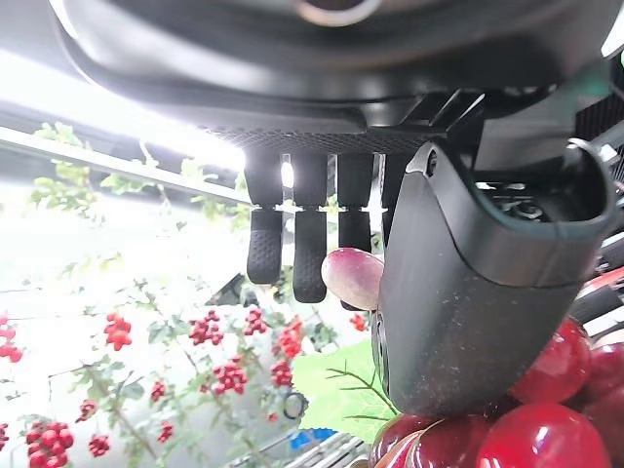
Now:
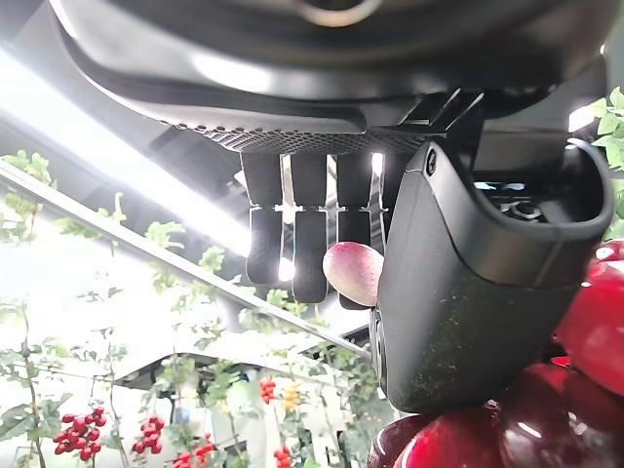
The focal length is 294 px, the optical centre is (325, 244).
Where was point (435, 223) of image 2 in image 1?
on the gripper
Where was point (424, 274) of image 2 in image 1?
on the gripper
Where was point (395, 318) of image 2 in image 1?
on the gripper
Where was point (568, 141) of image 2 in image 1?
on the gripper
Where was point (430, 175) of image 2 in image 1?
on the gripper
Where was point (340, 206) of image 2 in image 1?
on the gripper
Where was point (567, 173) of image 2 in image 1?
on the gripper
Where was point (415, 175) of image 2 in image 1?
on the gripper
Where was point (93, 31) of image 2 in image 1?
on the gripper
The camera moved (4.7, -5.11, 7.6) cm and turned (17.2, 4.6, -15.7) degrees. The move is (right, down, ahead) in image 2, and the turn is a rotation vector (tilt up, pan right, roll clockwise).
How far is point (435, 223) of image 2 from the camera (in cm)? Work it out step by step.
Match in image 1: it moves with the camera, so can't triangulate
Estimated depth ≈ 6.0 cm
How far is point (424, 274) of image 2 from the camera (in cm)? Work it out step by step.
Match in image 1: it moves with the camera, so can't triangulate
Estimated depth ≈ 6.5 cm
